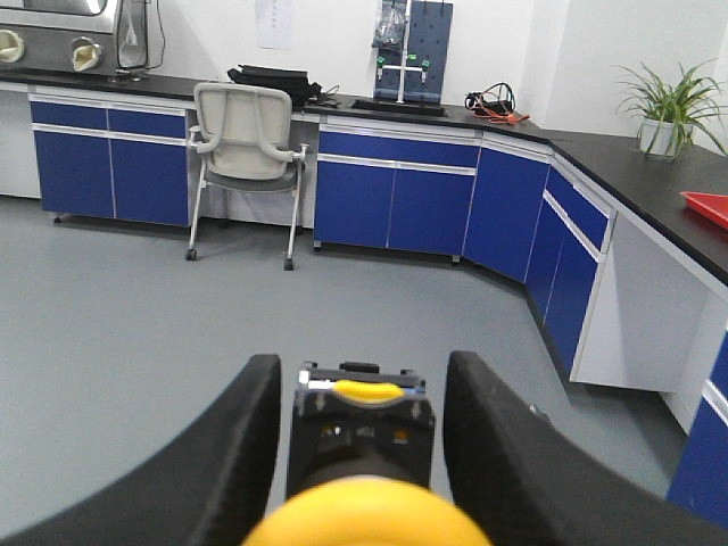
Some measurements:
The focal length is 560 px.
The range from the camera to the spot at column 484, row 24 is 3.2 metres.
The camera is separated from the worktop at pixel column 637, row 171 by 1.9 metres.
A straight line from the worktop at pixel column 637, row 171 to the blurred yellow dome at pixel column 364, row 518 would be 2.1 metres long.
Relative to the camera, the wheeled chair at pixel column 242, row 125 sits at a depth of 2.6 metres.
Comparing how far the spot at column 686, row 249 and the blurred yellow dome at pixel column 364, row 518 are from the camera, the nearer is the blurred yellow dome at pixel column 364, row 518.
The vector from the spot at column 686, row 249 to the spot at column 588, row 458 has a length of 1.3 metres.
